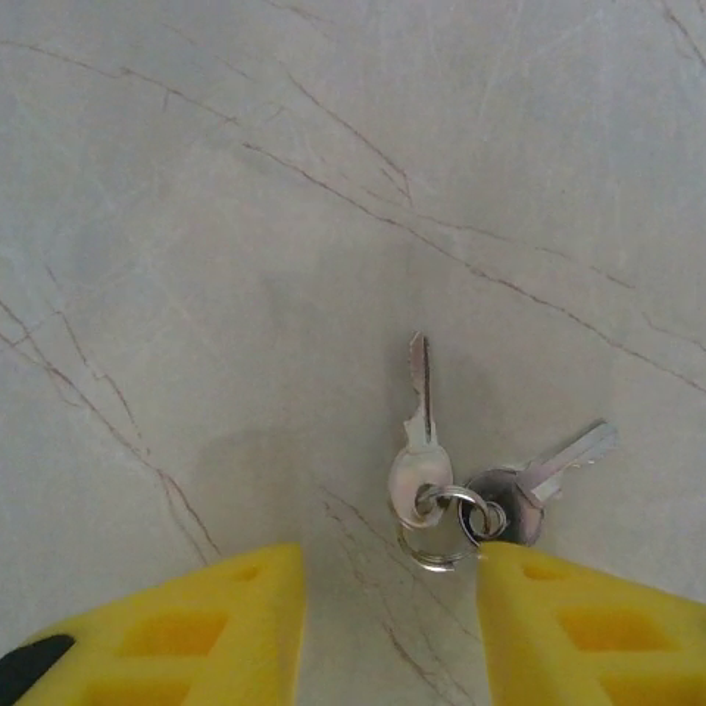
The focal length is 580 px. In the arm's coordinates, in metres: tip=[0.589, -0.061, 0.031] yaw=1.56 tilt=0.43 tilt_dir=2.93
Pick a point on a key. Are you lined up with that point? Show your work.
Key: at (424, 427)
Going straight down, the gripper lands at: (388, 564)
Offset right in the picture ~ 0.006 m
Offset up in the picture ~ 0.023 m
Picture right, in the arm's axes = (cos(yaw), sin(yaw)) = (cos(1.56), sin(1.56)) = (0.011, 1.000)
Picture up, in the arm's axes = (-sin(yaw), cos(yaw)) = (-1.000, 0.011)
Move = offset right * picture right + offset up * picture up = 0.006 * (0.011, 1.000) + 0.023 * (-1.000, 0.011) = (-0.023, 0.006) m
Target = tip + move = (0.589, -0.061) + (-0.023, 0.006) = (0.566, -0.055) m
Length of the move = sqrt((-0.023)**2 + 0.006**2) = 0.024 m
Lined up (within 0.02 m)? 0.024 >= 0.02, so no
